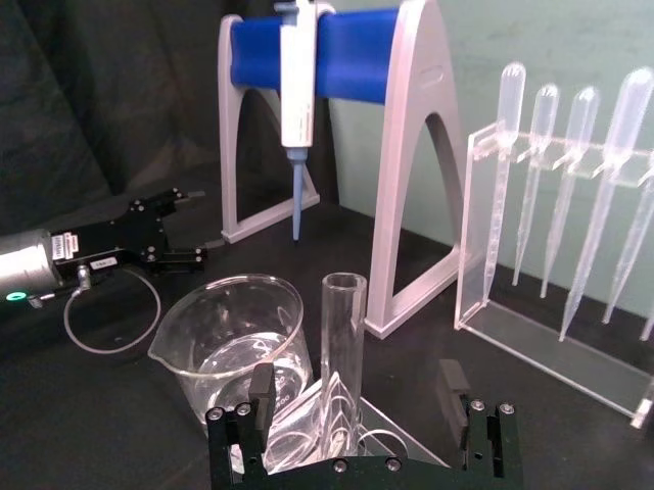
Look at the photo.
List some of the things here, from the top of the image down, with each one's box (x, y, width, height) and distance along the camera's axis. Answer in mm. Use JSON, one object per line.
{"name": "white and blue pipette", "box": [275, 0, 42, 243], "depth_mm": 337}
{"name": "plastic transfer pipette", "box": [483, 62, 43, 242], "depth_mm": 257}
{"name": "plastic transfer pipette", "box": [559, 67, 95, 274], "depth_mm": 219}
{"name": "plastic transfer pipette", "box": [513, 84, 46, 202], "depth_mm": 249}
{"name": "plastic transfer pipette", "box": [541, 87, 59, 211], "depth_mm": 236}
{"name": "clear acrylic rack", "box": [455, 125, 199, 302], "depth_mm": 378}
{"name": "glass beaker", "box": [148, 275, 165, 150], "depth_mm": 301}

